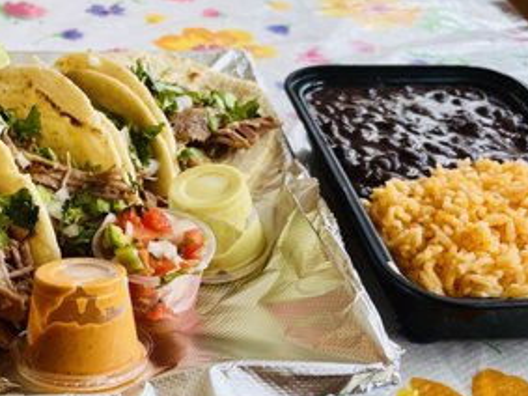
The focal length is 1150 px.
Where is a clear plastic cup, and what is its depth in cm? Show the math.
Location: (81, 329)
Edges: (79, 391), (83, 258)
Size in the image = √((83 − 79)² + (391 − 258)²) = 133 px
Real size ≈ 5.2 cm
Depth = focal length × real size ÷ size in the image = 1150 × 5.2 ÷ 133 = 45.0 cm
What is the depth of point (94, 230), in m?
0.536
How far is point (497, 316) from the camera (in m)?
0.485
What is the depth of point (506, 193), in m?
0.541
